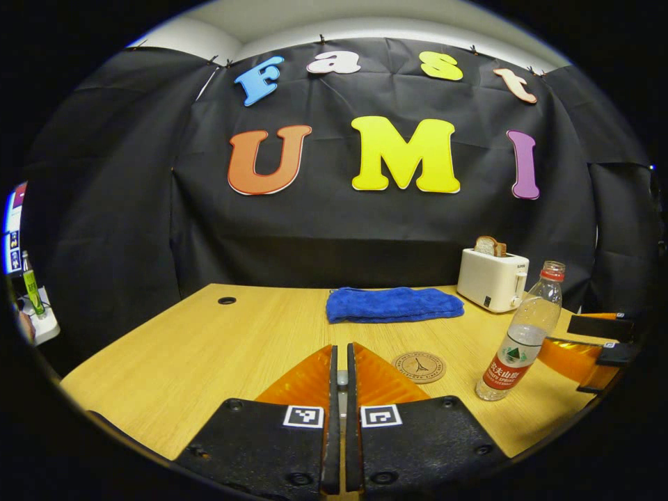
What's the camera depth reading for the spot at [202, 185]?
68 centimeters
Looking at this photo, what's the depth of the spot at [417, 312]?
47 centimeters
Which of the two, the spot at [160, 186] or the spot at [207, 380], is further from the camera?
the spot at [160, 186]
